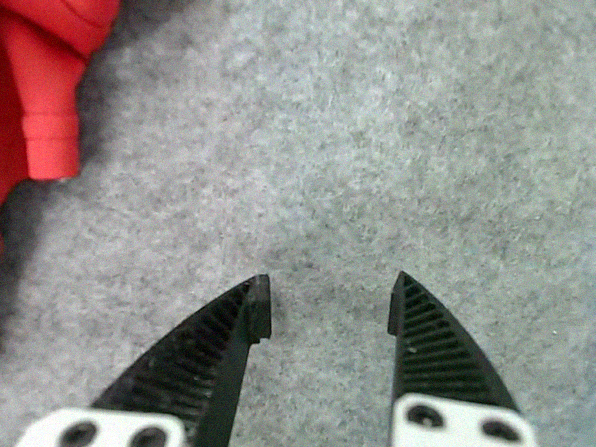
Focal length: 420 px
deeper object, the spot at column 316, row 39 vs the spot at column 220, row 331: the spot at column 316, row 39
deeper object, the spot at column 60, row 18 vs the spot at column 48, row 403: the spot at column 48, row 403
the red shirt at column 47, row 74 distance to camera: 11.7 centimetres
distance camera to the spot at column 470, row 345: 9.5 centimetres
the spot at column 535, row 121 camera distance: 14.8 centimetres
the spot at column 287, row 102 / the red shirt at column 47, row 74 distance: 7.1 centimetres
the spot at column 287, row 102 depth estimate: 14.2 centimetres
